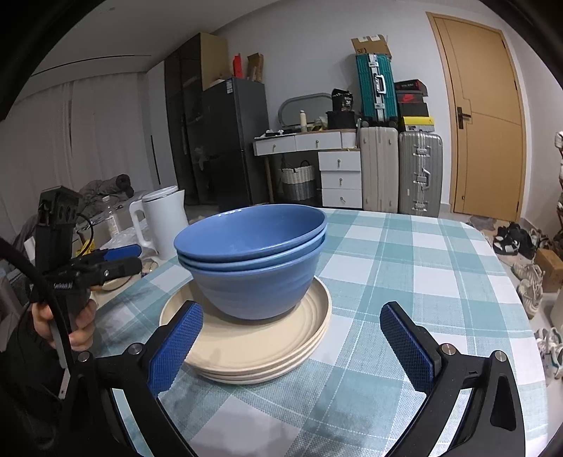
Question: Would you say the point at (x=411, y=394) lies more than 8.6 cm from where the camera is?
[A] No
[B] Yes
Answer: B

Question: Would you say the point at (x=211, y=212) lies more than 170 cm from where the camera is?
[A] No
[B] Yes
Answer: B

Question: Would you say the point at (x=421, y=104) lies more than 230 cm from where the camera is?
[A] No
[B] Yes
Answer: A

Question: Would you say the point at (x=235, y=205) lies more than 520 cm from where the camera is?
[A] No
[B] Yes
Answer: A

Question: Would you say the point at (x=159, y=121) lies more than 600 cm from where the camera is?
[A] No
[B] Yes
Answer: A

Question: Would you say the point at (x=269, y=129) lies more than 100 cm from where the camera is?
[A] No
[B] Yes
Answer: B

